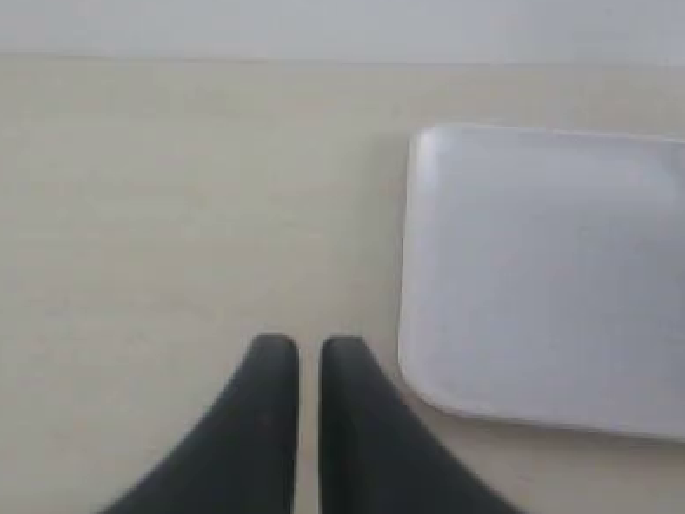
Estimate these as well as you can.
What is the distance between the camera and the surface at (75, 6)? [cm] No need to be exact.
62
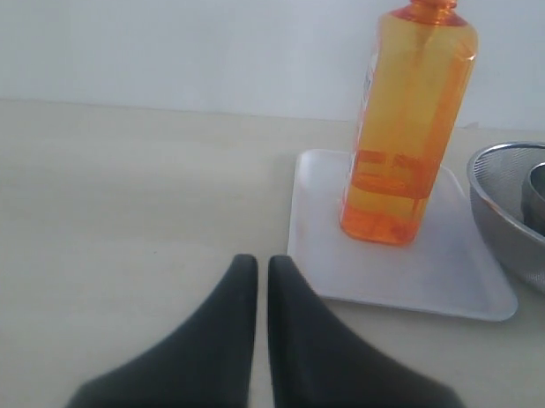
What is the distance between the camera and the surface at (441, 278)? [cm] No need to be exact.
40
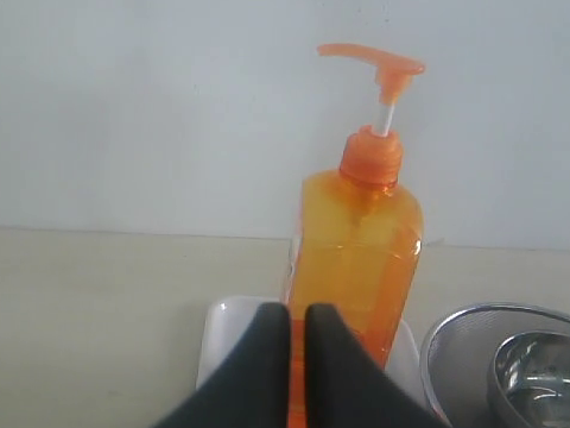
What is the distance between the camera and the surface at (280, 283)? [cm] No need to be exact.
61
